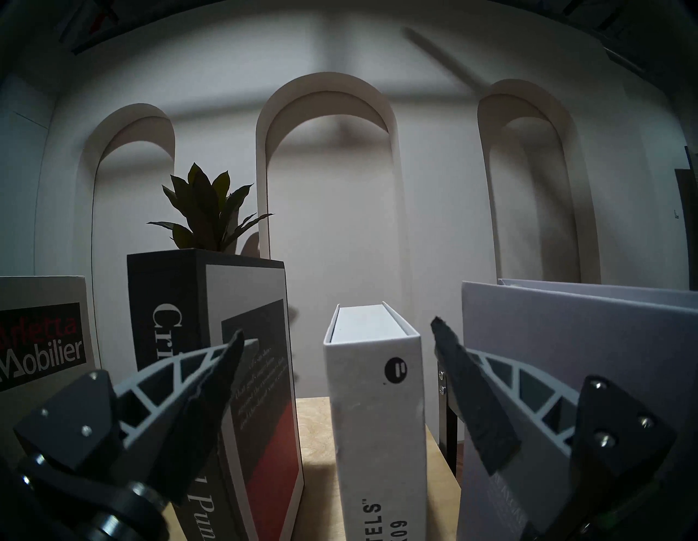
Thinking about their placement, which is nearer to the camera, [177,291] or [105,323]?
[177,291]

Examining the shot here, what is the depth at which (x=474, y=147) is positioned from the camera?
1.439 metres

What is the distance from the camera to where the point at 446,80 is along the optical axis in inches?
57.00

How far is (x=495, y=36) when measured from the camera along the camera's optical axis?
1465 mm

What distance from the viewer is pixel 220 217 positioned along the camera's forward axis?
1198 millimetres

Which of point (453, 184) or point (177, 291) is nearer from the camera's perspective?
point (177, 291)

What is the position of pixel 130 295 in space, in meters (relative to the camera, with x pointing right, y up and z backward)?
(-0.104, -0.011, -0.117)

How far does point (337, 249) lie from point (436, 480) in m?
1.388

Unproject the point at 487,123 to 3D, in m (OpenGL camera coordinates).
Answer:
(0.957, 1.006, -1.645)

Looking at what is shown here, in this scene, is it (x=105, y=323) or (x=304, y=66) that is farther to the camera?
(x=105, y=323)

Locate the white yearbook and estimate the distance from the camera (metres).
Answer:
(373, 396), 0.121 metres

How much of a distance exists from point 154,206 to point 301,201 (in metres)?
0.964

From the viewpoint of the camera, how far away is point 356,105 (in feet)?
5.340

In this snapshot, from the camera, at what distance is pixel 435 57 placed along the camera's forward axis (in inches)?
57.11

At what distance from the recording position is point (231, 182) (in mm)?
1405

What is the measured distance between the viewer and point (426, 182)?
4.688ft

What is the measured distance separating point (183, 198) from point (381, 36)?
1.519 meters

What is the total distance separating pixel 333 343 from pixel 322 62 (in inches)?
72.26
